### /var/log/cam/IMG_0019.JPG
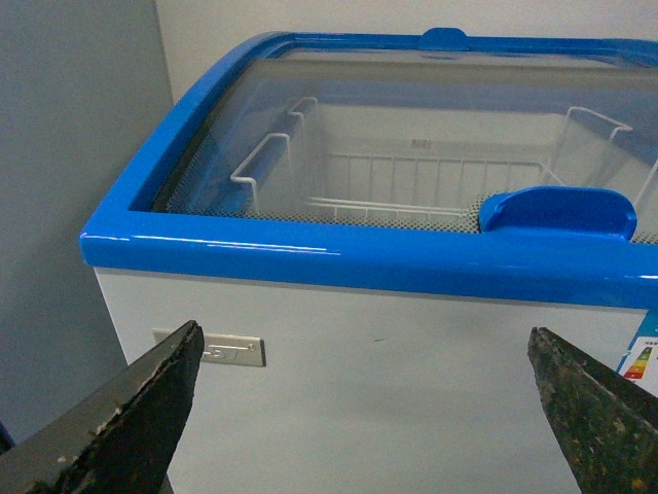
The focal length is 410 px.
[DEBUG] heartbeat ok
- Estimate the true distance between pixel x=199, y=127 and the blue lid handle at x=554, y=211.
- 26.6 centimetres
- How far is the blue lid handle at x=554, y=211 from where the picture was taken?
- 22.5 centimetres
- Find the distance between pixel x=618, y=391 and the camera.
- 7.5 centimetres
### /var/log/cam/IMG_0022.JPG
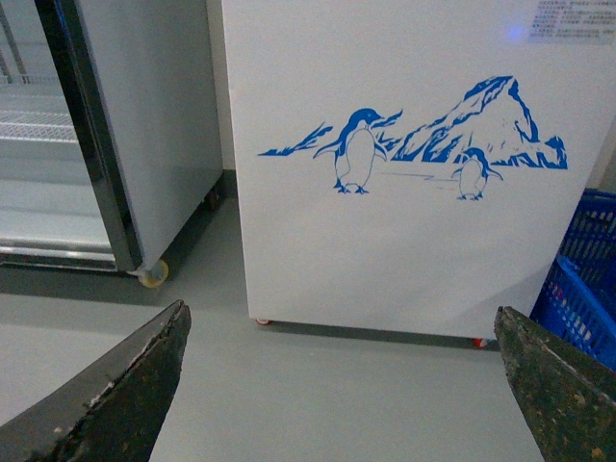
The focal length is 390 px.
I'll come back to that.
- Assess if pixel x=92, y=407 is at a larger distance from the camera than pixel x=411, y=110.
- Nope
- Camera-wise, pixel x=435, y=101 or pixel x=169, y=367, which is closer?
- Pixel x=169, y=367
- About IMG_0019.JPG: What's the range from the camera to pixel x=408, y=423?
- 28.1 centimetres
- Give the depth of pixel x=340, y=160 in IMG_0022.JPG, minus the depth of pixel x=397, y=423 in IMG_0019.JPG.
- 26.6 centimetres
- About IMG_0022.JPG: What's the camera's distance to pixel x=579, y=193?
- 53.0 centimetres
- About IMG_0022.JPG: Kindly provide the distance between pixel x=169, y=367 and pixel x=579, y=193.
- 60.9 centimetres
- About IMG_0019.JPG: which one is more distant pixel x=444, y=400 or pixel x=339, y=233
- Pixel x=444, y=400
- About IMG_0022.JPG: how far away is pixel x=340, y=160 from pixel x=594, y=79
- 32.5 centimetres
